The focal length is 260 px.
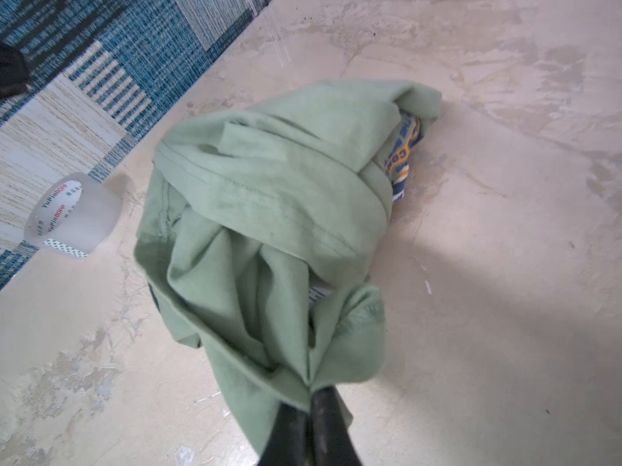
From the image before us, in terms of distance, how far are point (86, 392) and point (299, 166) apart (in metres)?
0.290

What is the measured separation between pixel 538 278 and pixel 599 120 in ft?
0.441

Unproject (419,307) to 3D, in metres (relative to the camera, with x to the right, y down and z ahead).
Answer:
(0.076, 0.049, 0.186)

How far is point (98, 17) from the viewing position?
380 millimetres

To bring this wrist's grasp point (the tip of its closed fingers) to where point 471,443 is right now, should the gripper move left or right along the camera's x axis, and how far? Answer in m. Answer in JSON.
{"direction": "right", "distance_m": 0.092}

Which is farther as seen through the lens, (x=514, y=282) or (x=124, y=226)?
(x=124, y=226)

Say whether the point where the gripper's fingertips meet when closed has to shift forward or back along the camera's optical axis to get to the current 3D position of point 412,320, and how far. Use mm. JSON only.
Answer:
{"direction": "forward", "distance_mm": 90}

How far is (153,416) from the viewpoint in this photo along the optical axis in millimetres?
214

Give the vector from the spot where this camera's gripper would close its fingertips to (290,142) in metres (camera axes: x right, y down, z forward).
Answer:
(-0.009, -0.096, 0.048)

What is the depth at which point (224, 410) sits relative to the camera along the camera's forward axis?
0.654ft

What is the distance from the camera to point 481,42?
0.273m

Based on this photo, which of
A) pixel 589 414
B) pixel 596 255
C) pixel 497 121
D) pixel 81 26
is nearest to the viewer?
pixel 589 414

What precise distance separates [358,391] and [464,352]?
7.2cm

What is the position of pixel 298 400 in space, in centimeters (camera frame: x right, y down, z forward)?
(-0.4, 4.4, 7.3)

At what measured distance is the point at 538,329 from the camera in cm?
16.1

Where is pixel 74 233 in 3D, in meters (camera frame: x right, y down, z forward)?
(-0.281, 0.000, 0.307)

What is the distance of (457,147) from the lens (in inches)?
9.07

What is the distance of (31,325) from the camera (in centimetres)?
31.1

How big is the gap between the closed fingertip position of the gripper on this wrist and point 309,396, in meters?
0.020

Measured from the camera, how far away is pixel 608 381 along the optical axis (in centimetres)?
14.3

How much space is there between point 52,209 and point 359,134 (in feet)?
1.390

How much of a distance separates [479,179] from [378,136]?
0.377 feet

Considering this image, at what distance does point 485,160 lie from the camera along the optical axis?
0.217 metres

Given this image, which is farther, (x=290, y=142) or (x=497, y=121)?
(x=497, y=121)

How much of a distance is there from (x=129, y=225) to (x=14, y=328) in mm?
178

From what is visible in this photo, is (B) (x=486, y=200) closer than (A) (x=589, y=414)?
No

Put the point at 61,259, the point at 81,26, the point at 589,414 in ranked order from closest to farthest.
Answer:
1. the point at 589,414
2. the point at 61,259
3. the point at 81,26
